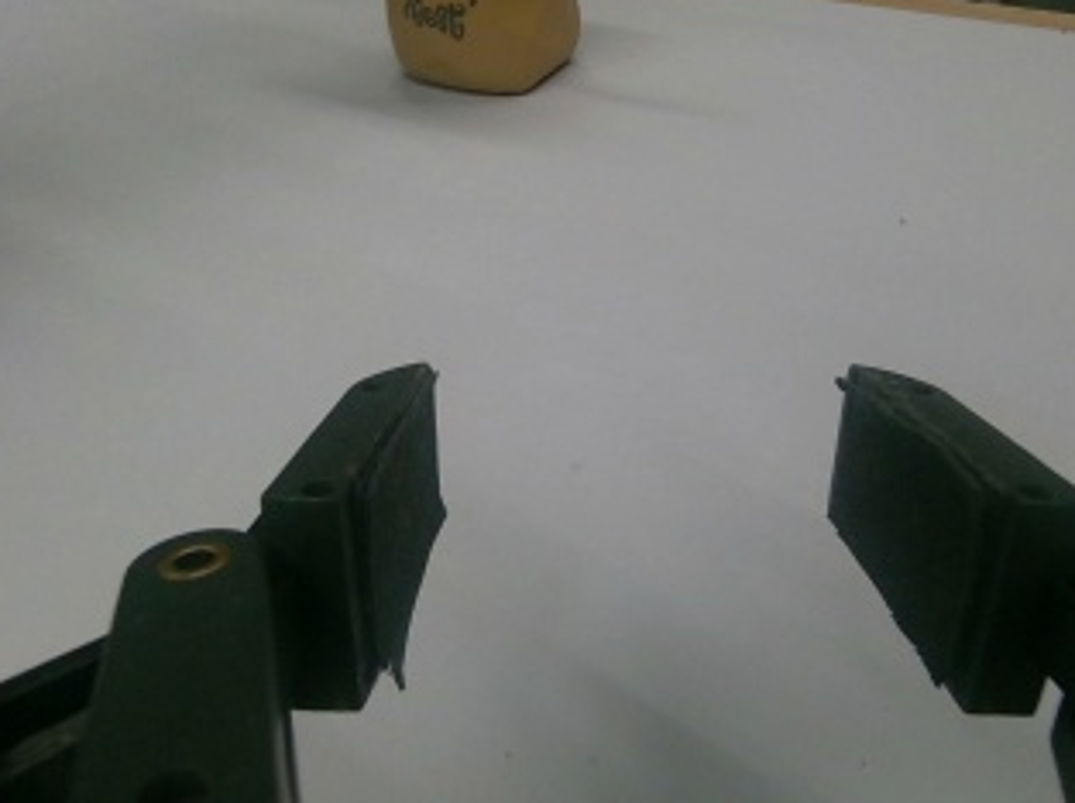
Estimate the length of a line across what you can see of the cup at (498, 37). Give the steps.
Actual size: about 8.0 cm
Edges: (393, 37), (578, 37)
Size in the image = 578 - 393 = 185 px
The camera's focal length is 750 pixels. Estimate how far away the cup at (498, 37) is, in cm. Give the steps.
Distance = focal length * actual size / size in the image = 750 * 8.0 / 185 = 32.4 cm
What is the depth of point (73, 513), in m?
0.17
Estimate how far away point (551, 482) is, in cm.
17.0
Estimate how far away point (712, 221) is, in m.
0.24
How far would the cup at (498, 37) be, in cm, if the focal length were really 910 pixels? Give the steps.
Distance = focal length * actual size / size in the image = 910 * 8.0 / 185 = 39.4 cm
